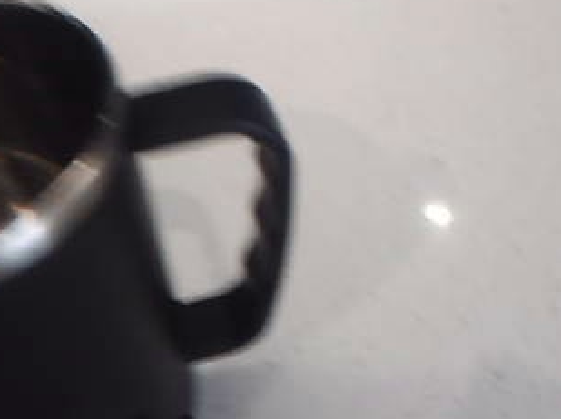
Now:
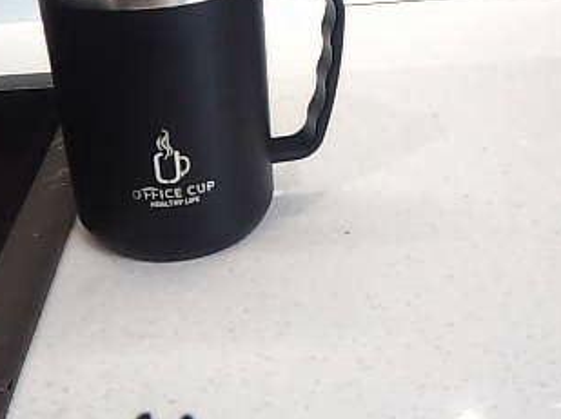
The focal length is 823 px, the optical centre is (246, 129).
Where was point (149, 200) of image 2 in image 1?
out of view
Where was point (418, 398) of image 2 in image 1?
out of view
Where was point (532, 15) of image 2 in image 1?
out of view
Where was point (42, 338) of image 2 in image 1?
out of view
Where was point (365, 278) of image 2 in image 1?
out of view
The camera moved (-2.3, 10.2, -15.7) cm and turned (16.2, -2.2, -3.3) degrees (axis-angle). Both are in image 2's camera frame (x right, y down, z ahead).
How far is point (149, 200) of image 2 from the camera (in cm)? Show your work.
Match in image 1: out of view, so can't triangulate
Depth by eye ≈ 30.5 cm
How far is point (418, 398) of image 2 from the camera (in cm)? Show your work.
Match in image 1: out of view, so can't triangulate
Depth by eye ≈ 24.9 cm
